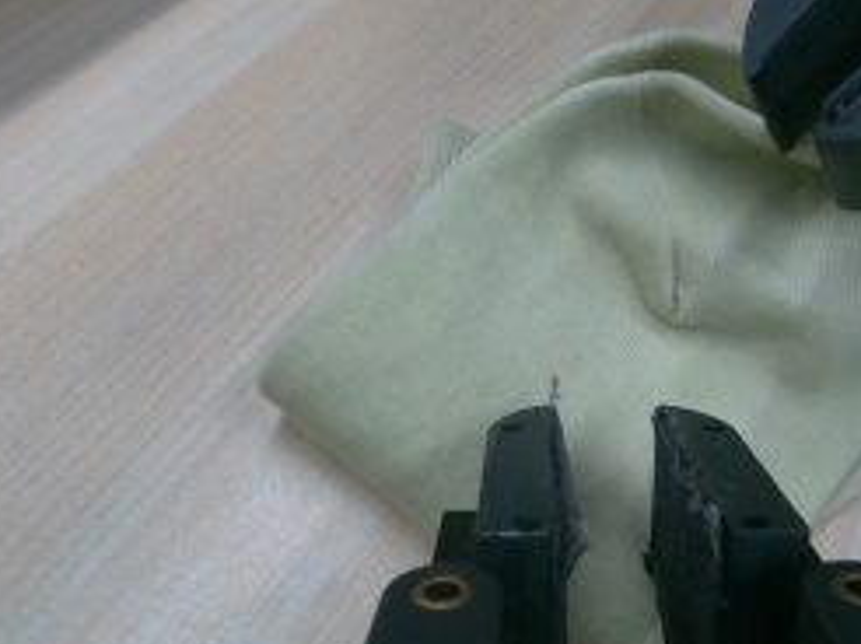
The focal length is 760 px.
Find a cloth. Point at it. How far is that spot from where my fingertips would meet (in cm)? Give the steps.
Where the fingertips would meet: pixel (610, 467), depth ≈ 11.4 cm
Cloth: pixel (624, 264), depth ≈ 12.5 cm
Forward = object depth - fingertip depth = 12.5 - 11.4 = 1.1 cm
Right of the fingertips ≈ 0.3 cm
Down from the fingertips ≈ -3.3 cm
Total distance = √(forward² + right² + down²) = √(1.1² + 0.3² + (-3.3)²) = 3.5 cm
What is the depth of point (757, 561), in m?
0.070
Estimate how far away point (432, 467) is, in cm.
10.6
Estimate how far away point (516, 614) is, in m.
0.069
